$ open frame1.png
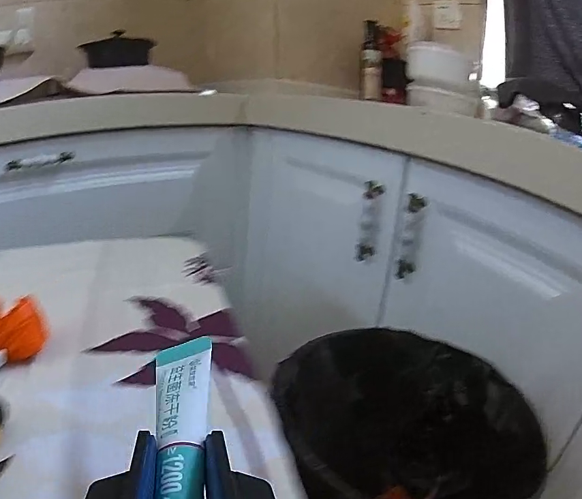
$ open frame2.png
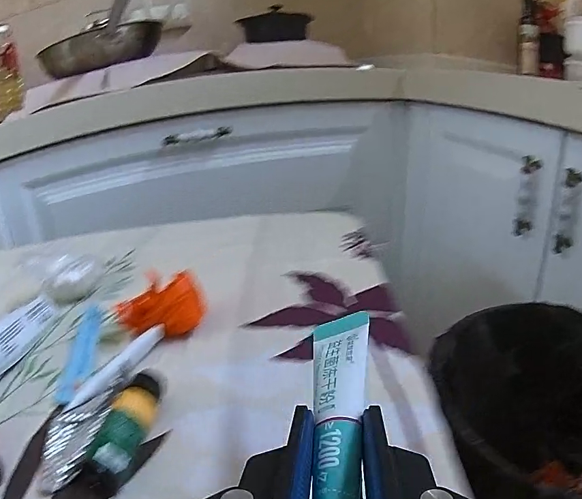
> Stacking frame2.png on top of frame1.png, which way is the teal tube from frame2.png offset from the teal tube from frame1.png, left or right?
right
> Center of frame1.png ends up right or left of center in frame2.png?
right
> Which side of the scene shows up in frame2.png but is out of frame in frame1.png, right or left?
left
